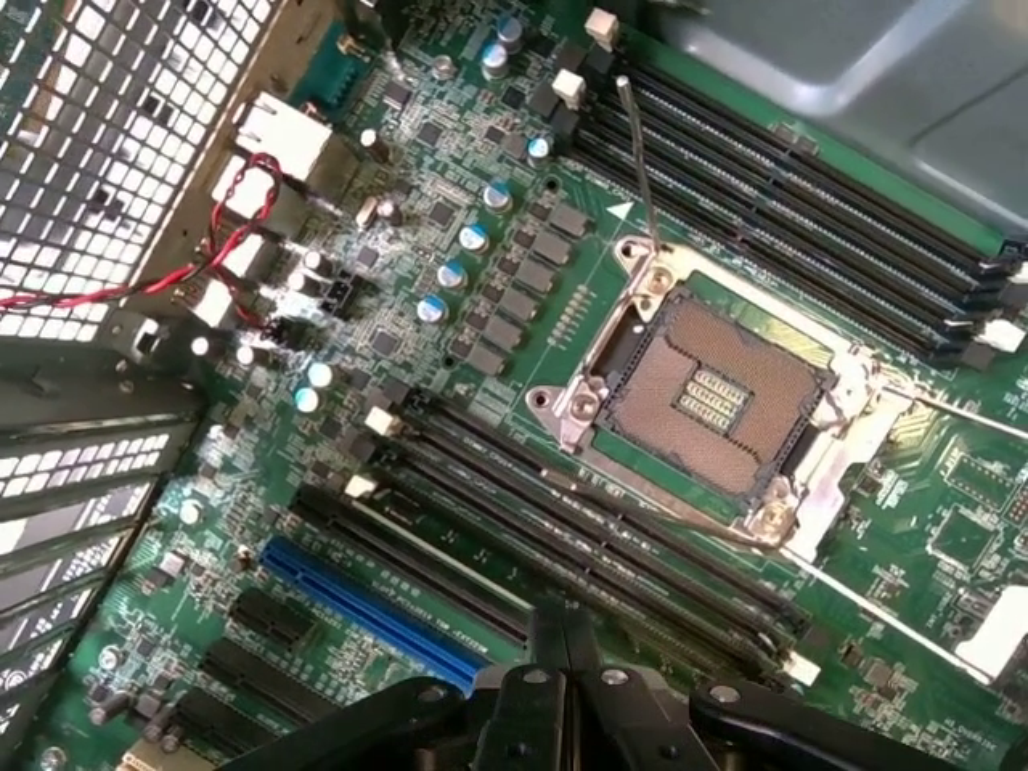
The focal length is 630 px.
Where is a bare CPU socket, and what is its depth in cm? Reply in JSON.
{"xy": [699, 386], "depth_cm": 20.3}
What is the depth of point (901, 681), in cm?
20.3
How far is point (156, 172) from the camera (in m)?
0.16
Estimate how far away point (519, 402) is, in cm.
20.7
